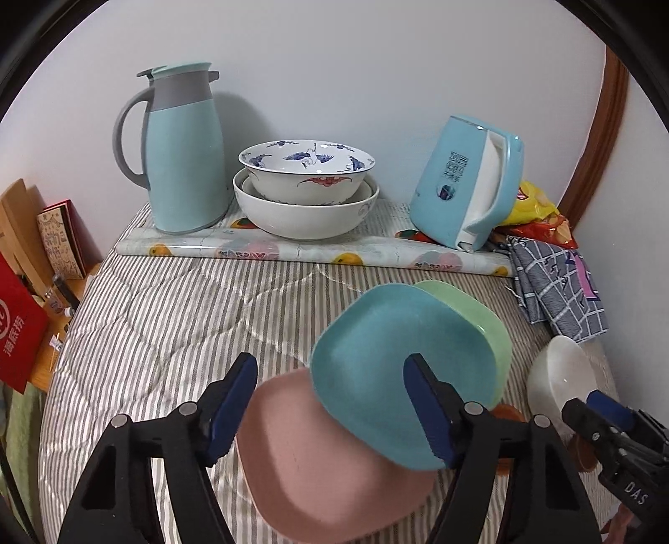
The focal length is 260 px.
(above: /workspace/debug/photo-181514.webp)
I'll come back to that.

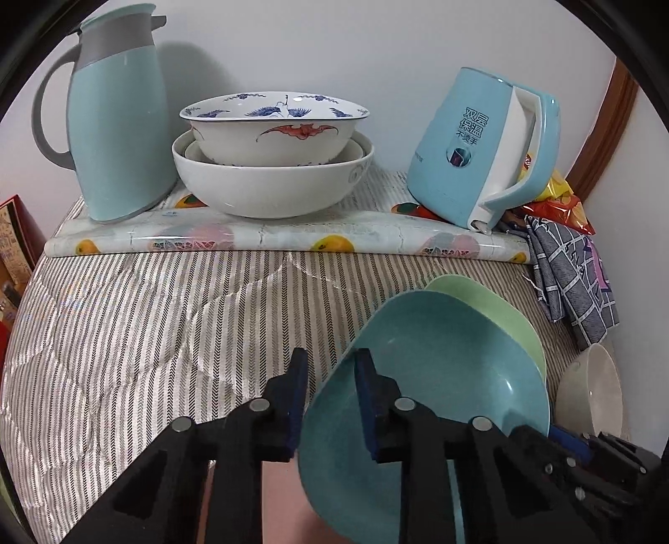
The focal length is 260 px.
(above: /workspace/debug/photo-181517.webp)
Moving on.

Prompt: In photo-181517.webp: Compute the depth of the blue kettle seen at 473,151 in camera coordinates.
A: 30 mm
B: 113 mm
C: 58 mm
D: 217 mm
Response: D: 217 mm

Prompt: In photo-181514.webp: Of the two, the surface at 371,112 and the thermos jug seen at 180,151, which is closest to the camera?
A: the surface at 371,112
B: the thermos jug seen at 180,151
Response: B: the thermos jug seen at 180,151

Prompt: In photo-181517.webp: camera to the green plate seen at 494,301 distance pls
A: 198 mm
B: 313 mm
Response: A: 198 mm

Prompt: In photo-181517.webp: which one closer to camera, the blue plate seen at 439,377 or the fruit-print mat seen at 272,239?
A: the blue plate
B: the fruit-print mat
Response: A: the blue plate

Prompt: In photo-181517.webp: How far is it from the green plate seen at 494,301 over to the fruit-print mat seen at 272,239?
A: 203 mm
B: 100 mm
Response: A: 203 mm

